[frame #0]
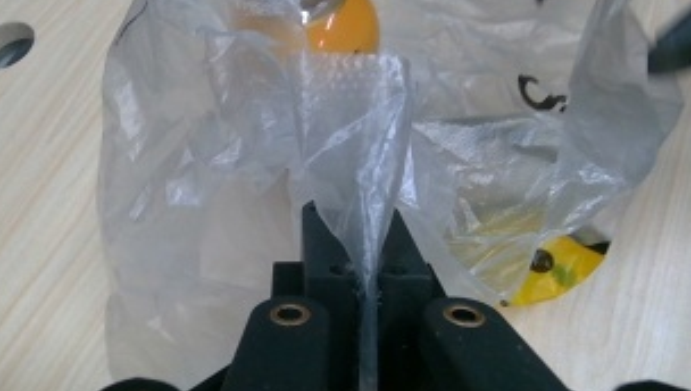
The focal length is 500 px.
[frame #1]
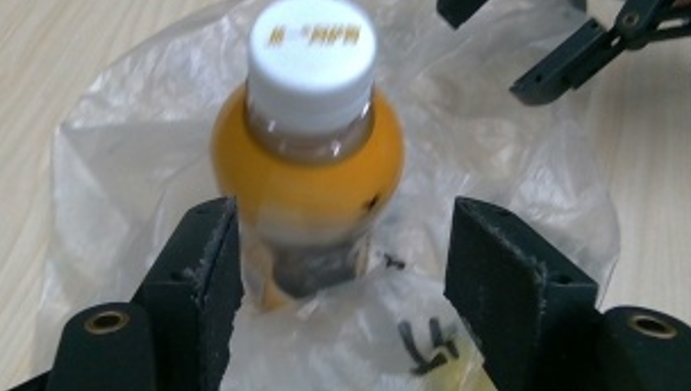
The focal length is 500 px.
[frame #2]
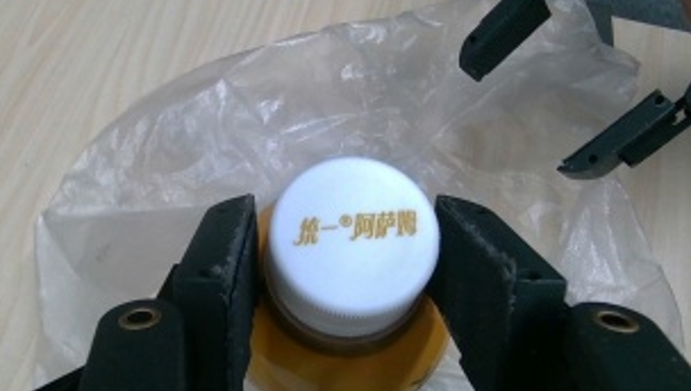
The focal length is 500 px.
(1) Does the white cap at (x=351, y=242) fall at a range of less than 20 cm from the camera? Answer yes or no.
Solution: yes
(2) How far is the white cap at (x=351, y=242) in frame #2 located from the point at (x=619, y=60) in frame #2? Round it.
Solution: 28 cm
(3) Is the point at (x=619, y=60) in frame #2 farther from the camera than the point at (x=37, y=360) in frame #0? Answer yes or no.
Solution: yes
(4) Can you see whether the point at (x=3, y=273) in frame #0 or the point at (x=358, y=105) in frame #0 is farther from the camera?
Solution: the point at (x=3, y=273) in frame #0
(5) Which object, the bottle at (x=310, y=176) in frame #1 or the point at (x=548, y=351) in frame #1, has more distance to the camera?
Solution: the bottle at (x=310, y=176) in frame #1
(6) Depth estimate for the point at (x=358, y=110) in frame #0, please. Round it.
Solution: 10 cm
